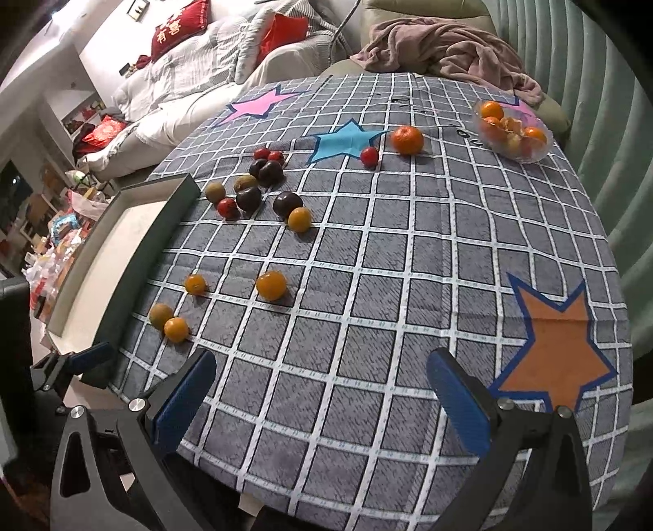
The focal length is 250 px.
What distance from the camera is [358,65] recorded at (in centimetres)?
67.0

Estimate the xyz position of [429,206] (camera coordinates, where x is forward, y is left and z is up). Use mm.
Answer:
(215, -103, 68)

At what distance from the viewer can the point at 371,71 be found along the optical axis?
25.76 inches

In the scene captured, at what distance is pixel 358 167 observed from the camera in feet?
0.86

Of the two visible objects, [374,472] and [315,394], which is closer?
[374,472]

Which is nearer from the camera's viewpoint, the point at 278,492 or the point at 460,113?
the point at 278,492

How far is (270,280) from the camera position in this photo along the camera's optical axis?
0.612 feet

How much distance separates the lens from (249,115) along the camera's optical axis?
17.01 inches

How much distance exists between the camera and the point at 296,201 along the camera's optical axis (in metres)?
0.23

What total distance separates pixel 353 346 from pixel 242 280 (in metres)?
0.11

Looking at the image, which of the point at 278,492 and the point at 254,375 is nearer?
the point at 278,492

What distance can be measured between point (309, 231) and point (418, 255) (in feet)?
0.32

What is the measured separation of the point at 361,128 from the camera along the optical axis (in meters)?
0.31

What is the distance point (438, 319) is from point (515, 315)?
0.219ft

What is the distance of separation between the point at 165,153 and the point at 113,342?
166.0 centimetres

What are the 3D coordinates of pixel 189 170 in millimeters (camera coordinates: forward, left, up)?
(349, 217, 181)

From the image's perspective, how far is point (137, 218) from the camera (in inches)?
12.47
